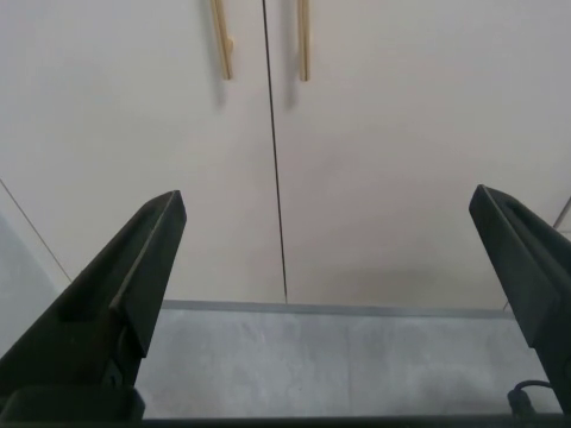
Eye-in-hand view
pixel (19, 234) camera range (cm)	58.5
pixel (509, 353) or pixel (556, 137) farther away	pixel (509, 353)
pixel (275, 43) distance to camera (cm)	37.5
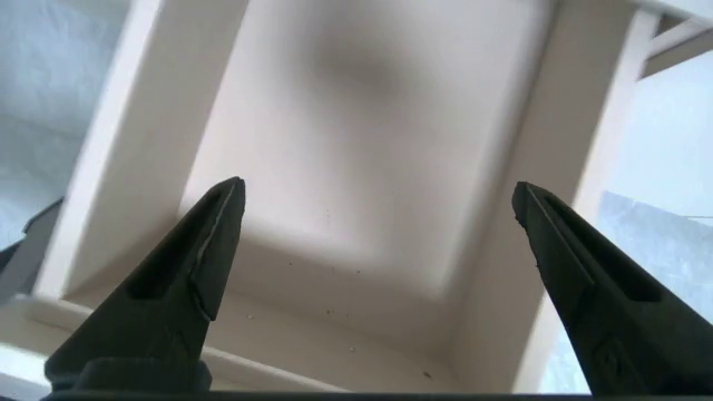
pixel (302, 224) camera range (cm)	39.5
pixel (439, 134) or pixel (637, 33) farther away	pixel (439, 134)
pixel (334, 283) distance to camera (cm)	39.7
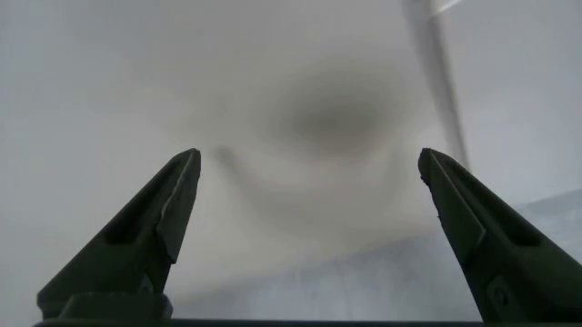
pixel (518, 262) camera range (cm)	7.2
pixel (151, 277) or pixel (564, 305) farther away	pixel (151, 277)
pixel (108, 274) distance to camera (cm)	6.9
